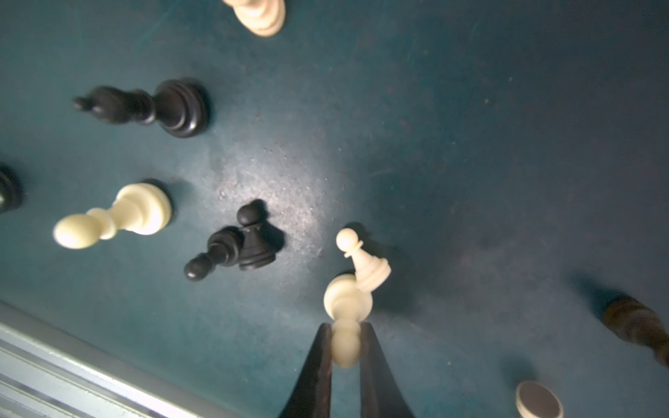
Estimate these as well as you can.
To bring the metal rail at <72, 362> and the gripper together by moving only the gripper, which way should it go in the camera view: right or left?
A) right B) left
B)
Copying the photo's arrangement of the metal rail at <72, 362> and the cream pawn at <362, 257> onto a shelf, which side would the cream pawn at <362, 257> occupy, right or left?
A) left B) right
B)
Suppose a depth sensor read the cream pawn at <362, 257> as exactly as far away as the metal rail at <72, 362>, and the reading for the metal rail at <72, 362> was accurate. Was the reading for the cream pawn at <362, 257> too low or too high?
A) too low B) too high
B)
